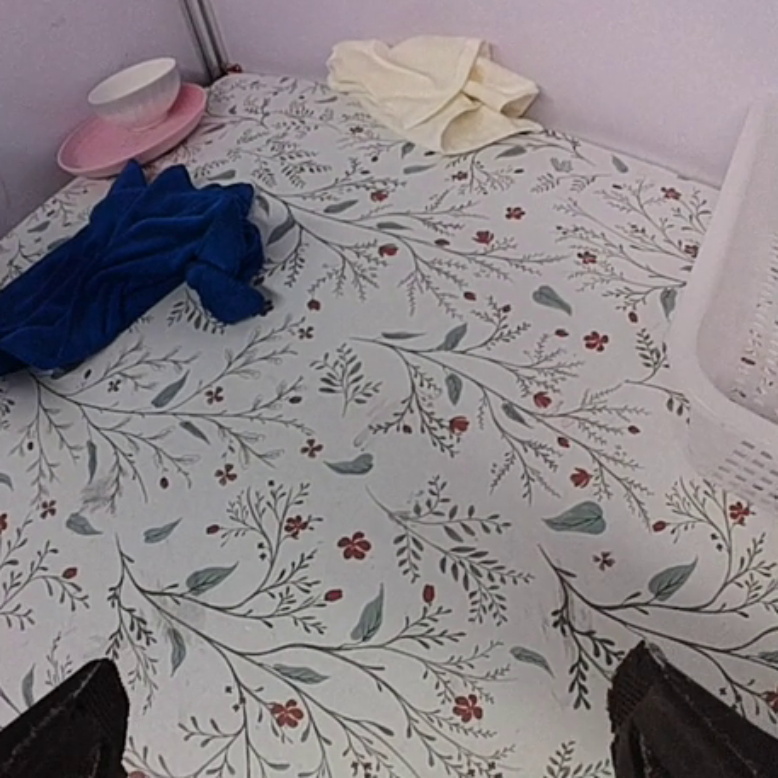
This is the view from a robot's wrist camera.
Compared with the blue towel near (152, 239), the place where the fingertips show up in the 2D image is lower.
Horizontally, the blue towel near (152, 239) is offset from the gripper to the left.
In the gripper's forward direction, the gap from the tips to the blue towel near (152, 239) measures 15.0 inches.
